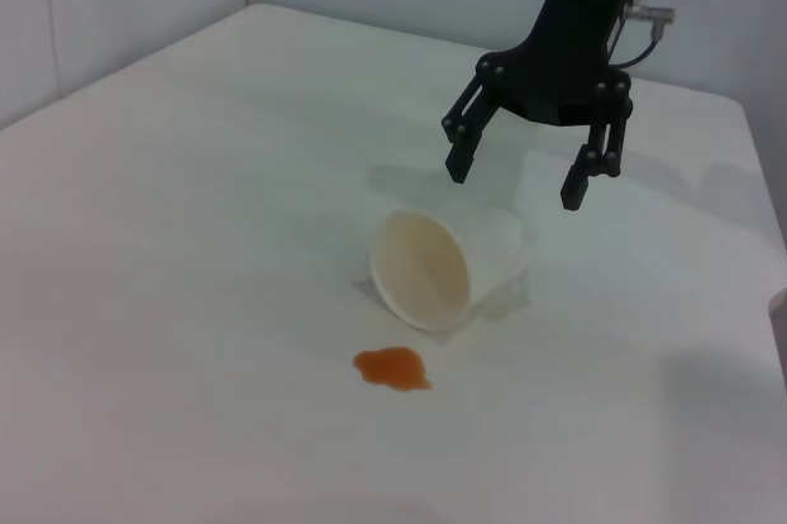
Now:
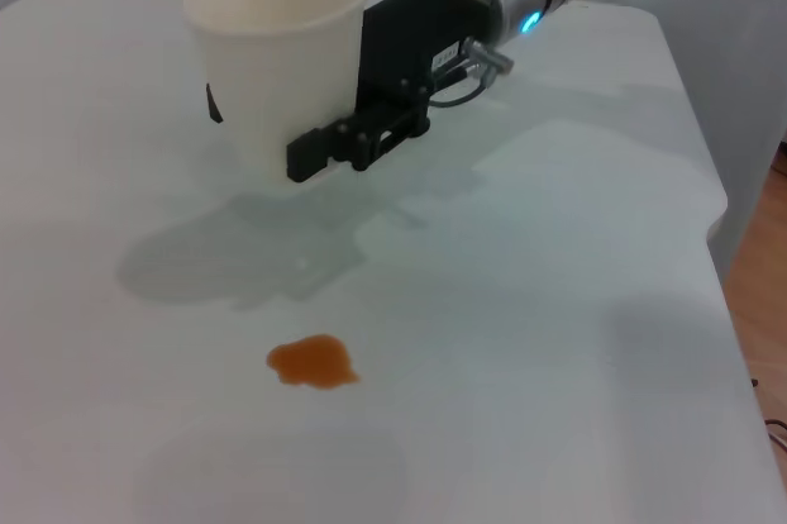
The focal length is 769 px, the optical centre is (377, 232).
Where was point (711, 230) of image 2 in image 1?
[774, 302]
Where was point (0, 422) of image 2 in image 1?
[132, 382]
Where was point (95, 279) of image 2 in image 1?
[214, 280]
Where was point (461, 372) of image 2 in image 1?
[522, 393]
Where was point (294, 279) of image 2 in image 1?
[381, 299]
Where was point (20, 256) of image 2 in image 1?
[155, 255]
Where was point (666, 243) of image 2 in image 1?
[728, 307]
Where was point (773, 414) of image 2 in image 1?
out of view
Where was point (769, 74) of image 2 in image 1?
out of view
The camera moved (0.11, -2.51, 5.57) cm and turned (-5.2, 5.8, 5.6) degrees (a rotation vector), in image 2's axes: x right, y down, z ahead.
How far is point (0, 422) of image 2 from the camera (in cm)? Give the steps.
In image 1: (132, 382)
Lens distortion: small
Without the rotation = (132, 382) rotated by (5.2, -5.8, -5.6) degrees = (61, 342)
Disparity in y = 342 - 422 = -80 px
Pixels from centre = 342 - 232 = 110 px
Depth = (focal length · move down - pixels from centre · move ahead) / disparity = (769 · (-2.51) - 110 · 5.57) / (-80) = (-1930.19 - 612.7) / (-80) = -2542.89 / (-80) = 31.8 cm
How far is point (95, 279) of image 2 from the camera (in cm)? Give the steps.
In image 1: (214, 280)
Lens distortion: small
Without the rotation = (214, 280) rotated by (5.2, -5.8, -5.6) degrees = (133, 230)
Disparity in y = 230 - 279 = -49 px
Pixels from centre = 230 - 232 = -2 px
Depth = (focal length · move down - pixels from centre · move ahead) / disparity = (769 · (-2.51) - (-2) · 5.57) / (-49) = (-1930.19 - (-11.14)) / (-49) = -1919.05 / (-49) = 39.2 cm
